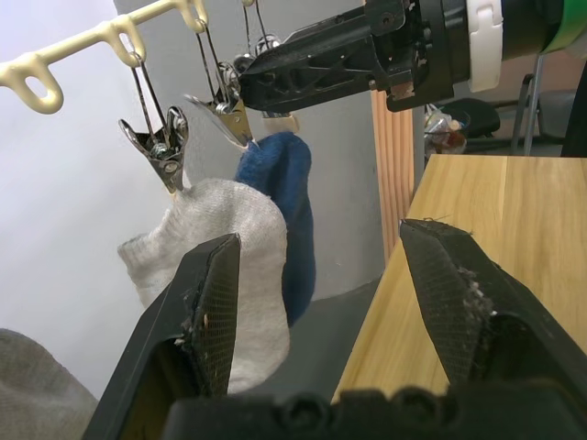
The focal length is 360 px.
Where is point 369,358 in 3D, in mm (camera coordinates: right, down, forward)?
(60, 115, 298)

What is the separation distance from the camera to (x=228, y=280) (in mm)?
89

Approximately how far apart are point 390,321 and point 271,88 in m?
0.238

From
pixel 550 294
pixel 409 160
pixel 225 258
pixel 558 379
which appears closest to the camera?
pixel 558 379

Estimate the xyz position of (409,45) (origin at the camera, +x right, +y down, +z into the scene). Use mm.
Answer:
(48, -74, 152)

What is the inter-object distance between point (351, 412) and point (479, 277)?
0.037 m

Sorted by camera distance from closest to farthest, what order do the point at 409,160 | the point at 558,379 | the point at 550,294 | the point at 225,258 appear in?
the point at 558,379, the point at 225,258, the point at 550,294, the point at 409,160

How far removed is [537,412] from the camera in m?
0.050

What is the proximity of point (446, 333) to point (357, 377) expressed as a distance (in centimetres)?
23.2

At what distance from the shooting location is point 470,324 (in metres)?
0.068

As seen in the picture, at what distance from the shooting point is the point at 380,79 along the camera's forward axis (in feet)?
0.523

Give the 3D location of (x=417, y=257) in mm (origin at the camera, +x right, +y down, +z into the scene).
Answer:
(32, 10, 96)

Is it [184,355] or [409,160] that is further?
[409,160]

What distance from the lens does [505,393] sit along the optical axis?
0.052m

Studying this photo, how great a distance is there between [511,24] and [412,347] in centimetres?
24.2

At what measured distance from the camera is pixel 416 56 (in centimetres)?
15.4

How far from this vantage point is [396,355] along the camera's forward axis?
297mm

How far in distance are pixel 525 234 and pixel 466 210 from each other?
67 mm

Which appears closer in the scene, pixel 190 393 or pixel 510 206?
pixel 190 393

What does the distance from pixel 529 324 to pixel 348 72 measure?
0.129 m

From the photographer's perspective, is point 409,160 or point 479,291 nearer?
point 479,291

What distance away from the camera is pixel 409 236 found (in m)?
0.102

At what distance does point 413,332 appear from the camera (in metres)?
0.312
